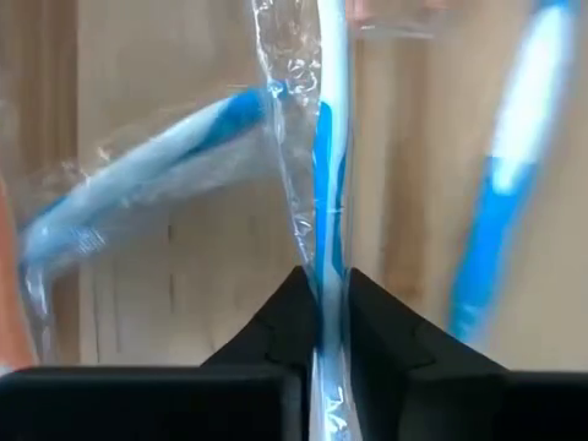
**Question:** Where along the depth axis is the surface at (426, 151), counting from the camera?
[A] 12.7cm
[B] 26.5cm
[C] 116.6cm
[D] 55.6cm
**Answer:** A

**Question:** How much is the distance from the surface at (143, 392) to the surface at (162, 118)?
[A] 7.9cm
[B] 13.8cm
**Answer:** A

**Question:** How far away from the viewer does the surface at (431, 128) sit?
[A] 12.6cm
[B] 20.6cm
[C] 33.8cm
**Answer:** A

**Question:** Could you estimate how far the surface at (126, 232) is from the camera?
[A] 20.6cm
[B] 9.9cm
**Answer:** B

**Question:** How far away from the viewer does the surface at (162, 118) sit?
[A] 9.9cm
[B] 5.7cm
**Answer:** A

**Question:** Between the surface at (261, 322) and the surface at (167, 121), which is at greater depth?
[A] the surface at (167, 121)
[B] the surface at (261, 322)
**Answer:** A

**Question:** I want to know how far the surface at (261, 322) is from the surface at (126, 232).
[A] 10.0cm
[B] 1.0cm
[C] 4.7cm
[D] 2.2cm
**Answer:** C

